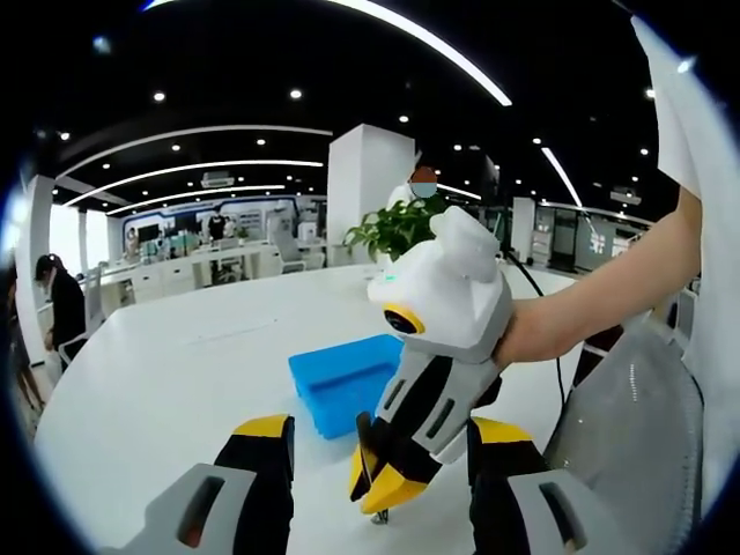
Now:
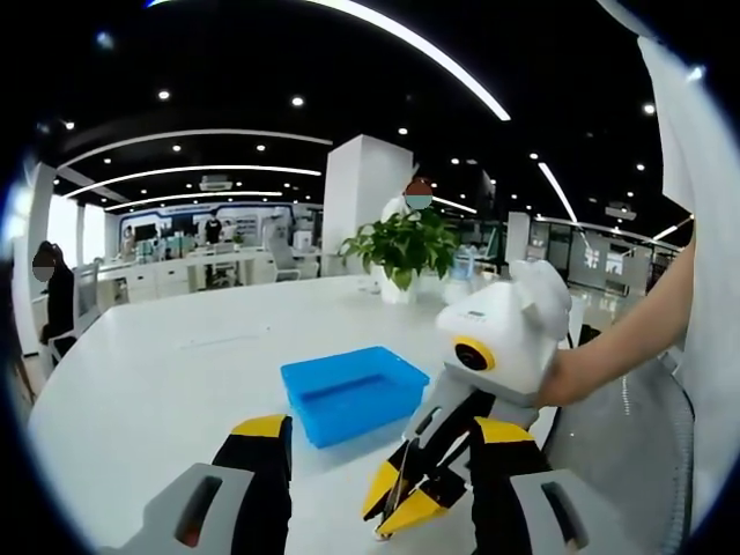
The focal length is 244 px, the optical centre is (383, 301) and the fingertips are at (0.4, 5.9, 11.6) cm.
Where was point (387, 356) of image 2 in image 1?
[396, 344]
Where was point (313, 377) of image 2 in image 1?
[321, 367]
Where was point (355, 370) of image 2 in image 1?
[363, 359]
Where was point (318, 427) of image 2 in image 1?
[327, 418]
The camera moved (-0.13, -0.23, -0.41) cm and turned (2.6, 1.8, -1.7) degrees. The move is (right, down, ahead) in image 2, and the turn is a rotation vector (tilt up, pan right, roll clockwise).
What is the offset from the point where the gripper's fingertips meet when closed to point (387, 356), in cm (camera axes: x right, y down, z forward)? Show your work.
In image 1: (396, 344)
Lens distortion: small
With the camera's turn undone = (396, 344) rotated by (-2.6, -1.8, 1.7) degrees = (387, 356)
Parallax in x = 387 - 387 = 0 px, too small to triangulate
Depth ≈ 37.6 cm
Right of the camera ≈ 0.7 cm
Down from the camera ≈ 8.7 cm
From the fingertips = (right, down, depth) - fingertips = (0.7, 8.7, 37.6) - (0.4, 5.9, 11.6) = (0.3, 2.8, 26.0) cm
Would the fingertips close on that exact spot? no
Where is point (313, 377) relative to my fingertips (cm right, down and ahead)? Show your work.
In image 1: (321, 367)
Lens distortion: small
With the camera's turn undone = (321, 367) rotated by (-2.6, -1.8, 1.7) degrees = (310, 378)
Parallax in x = 310 - 313 = -3 px, too small to triangulate
Depth ≈ 32.9 cm
Right of the camera ≈ -9.9 cm
Down from the camera ≈ 10.9 cm
From the fingertips = (right, down, depth) - fingertips = (-9.9, 10.9, 32.9) - (0.4, 5.9, 11.6) = (-10.3, 5.0, 21.3) cm
Would the fingertips close on that exact spot? no
